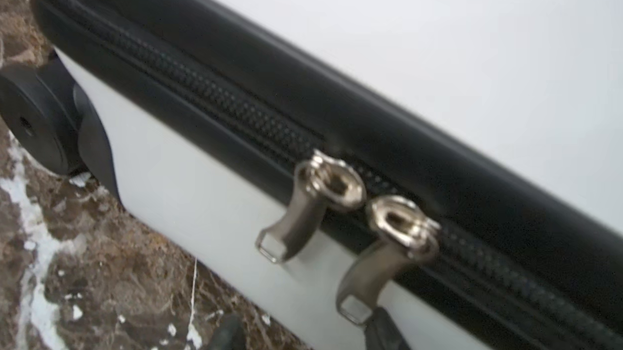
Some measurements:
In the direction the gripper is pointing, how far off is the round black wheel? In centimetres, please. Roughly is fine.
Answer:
8
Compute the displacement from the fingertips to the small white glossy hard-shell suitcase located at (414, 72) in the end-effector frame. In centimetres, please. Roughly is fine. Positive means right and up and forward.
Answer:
(2, 7, 0)
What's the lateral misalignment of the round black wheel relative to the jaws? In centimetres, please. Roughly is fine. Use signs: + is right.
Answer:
-13
